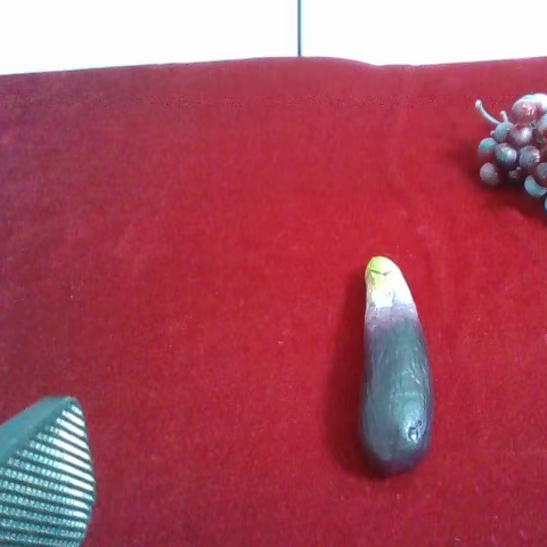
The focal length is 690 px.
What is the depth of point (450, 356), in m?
0.455
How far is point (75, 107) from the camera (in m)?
0.581
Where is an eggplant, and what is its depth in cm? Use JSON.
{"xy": [396, 409], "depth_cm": 38.3}
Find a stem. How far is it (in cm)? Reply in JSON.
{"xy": [490, 119], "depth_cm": 56.3}
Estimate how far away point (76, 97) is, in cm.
59.0
